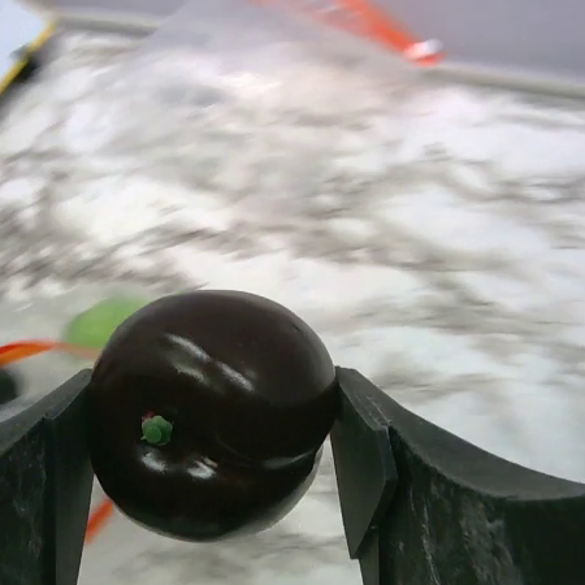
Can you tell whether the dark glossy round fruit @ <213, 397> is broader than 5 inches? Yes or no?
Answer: no
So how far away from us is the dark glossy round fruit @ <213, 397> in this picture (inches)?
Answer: Around 4.5 inches.
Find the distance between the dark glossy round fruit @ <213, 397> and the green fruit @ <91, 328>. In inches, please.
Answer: About 10.1 inches, straight-line.
